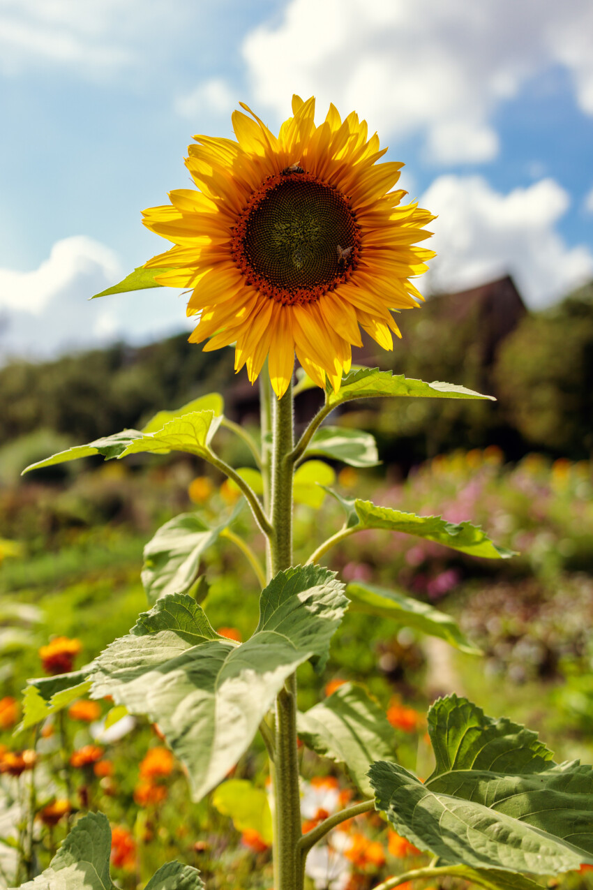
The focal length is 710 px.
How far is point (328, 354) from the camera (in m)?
0.677
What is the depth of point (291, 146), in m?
0.672
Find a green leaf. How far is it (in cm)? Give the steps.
Pixel: (220, 669)
Edge pixels: (130, 713), (344, 597)
Span in the image = sqrt((344 - 130)**2 + (713 - 597)**2) = 243 px
Real span ~ 15.5 cm
Depth = focal length * real span / span in the image = 710 * 15.5 / 243 = 45.3 cm
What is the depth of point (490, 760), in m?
0.600
